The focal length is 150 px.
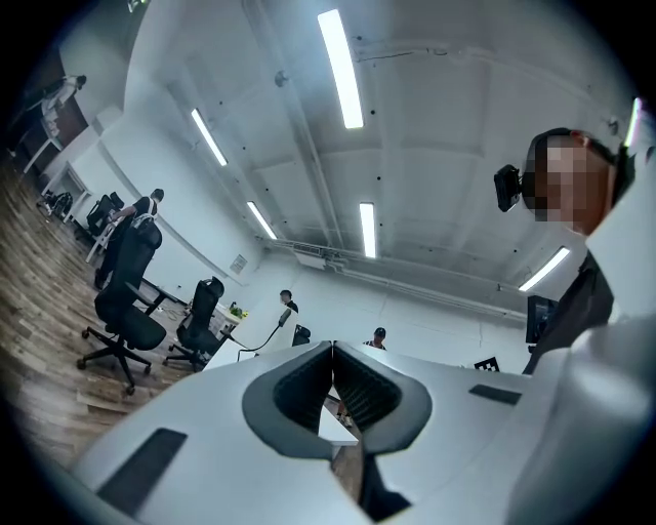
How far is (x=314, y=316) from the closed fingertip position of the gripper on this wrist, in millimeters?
3768

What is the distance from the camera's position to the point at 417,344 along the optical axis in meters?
2.841

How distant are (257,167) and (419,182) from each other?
3216 mm

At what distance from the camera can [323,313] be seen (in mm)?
3660

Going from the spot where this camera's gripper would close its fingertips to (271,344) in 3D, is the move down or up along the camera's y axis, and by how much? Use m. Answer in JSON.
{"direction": "down", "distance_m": 0.181}

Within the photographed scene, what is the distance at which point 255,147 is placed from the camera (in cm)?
247.0

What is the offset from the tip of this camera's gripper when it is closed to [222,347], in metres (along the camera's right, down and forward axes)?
(-0.664, 0.453, 0.671)

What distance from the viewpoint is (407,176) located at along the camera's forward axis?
6.987 feet

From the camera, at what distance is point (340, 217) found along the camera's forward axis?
3.395 metres

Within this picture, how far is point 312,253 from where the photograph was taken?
3875 mm

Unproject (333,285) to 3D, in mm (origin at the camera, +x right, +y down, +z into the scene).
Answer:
(106, 542, 4040)

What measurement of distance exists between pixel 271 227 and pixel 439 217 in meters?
3.651

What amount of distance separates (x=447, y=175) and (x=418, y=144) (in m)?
0.663

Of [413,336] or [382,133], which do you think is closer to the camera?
[382,133]

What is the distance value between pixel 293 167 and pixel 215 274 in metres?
3.526

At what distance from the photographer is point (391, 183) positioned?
7.652 ft

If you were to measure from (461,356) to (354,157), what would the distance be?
4.424 meters

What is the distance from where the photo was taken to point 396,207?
105.12 inches

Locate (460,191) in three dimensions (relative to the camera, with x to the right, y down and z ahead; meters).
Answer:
(2.089, -1.179, 1.903)

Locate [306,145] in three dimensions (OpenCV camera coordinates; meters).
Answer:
(-0.378, -2.011, 2.209)

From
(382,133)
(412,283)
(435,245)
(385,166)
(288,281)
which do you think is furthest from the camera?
(288,281)

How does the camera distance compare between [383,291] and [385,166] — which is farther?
[383,291]

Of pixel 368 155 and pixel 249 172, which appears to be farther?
pixel 249 172

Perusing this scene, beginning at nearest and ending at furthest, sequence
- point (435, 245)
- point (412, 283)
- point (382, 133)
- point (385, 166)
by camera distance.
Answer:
point (382, 133) < point (385, 166) < point (435, 245) < point (412, 283)

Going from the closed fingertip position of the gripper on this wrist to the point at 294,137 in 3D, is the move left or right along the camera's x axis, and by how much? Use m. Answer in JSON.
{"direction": "left", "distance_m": 0.552}

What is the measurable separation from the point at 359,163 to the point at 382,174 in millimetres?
427

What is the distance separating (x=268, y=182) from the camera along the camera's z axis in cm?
320.6
